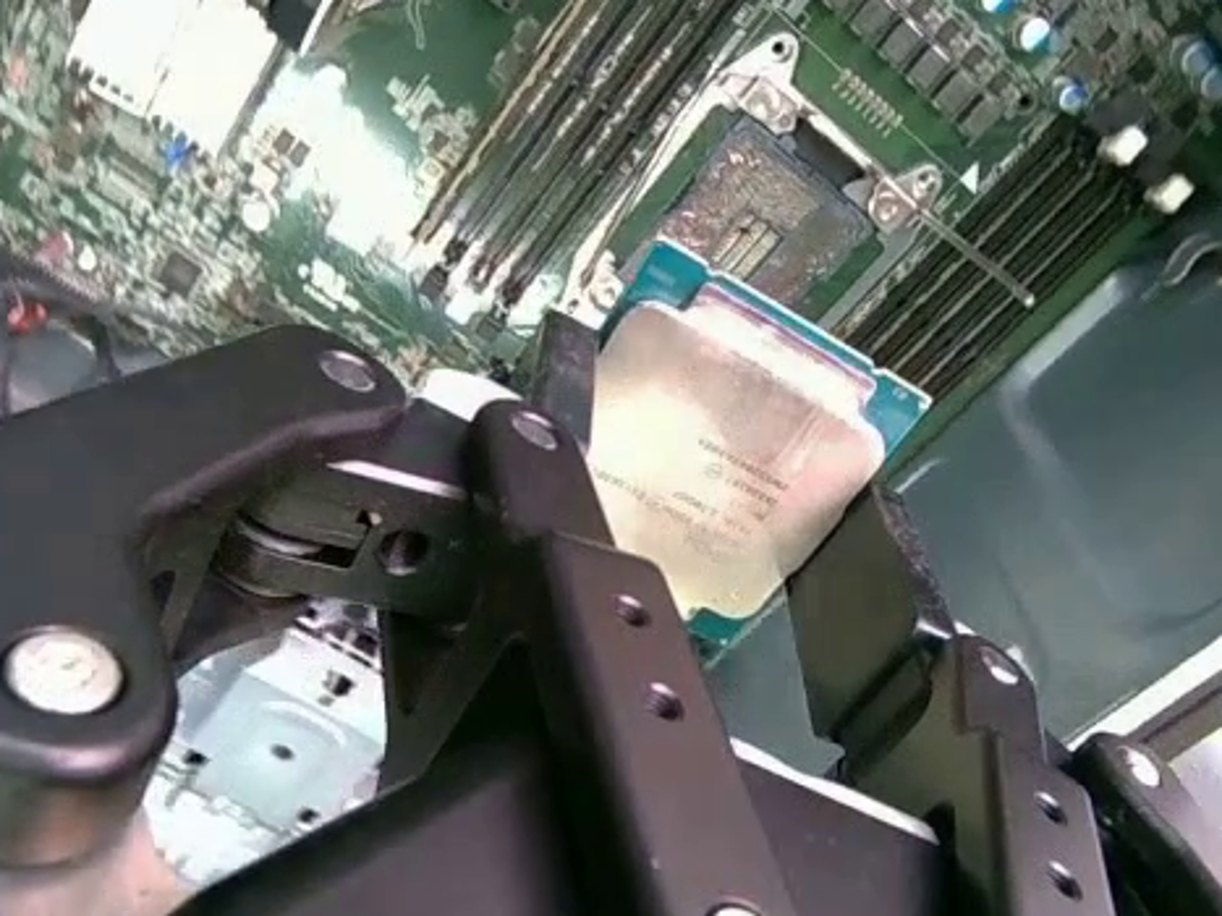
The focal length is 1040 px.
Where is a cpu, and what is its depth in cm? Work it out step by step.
Position in the image: (739, 443)
Edges: (599, 349), (831, 533)
Size in the image = sqrt((831 - 599)^2 + (533 - 349)^2) = 296 px
Real size ≈ 4.4 cm
Distance = focal length * real size / size in the image = 1040 * 4.4 / 296 = 15.5 cm
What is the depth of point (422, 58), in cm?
28.4
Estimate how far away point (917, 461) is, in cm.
34.3
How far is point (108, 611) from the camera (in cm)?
6.7
